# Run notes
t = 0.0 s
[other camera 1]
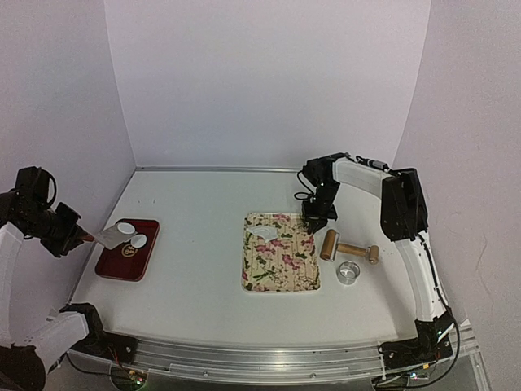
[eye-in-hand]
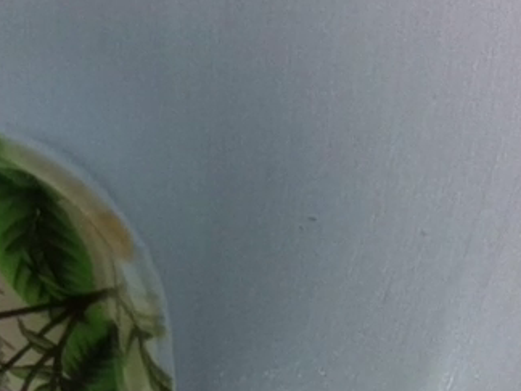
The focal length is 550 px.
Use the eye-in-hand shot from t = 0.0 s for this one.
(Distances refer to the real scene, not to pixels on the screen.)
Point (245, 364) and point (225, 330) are 0.7 centimetres apart.
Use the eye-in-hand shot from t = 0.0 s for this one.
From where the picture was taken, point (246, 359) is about 7.6 centimetres away.
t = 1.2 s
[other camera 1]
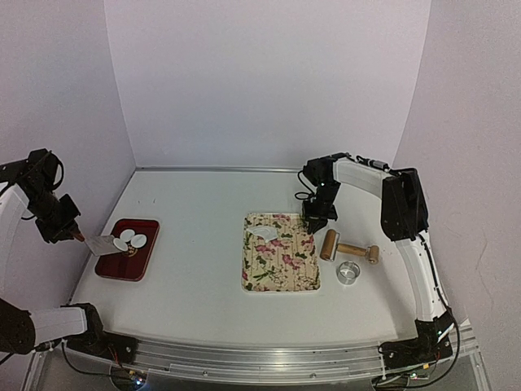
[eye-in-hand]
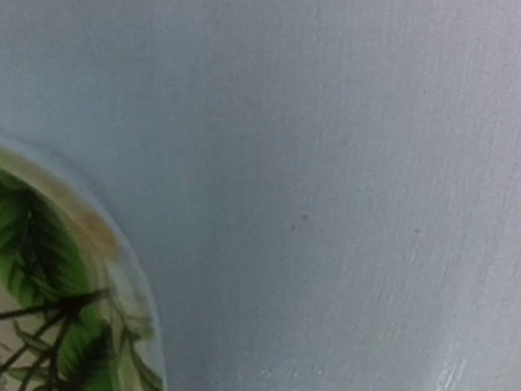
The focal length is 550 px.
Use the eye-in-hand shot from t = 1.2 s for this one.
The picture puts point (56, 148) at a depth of 6.3 centimetres.
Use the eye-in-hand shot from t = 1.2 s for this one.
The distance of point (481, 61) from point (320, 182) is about 2.4 centimetres.
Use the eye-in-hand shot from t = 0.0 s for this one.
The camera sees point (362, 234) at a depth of 6.8 centimetres.
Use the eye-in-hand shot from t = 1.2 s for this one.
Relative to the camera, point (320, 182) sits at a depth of 6.5 centimetres.
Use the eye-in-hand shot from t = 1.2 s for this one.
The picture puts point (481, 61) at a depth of 5.9 centimetres.
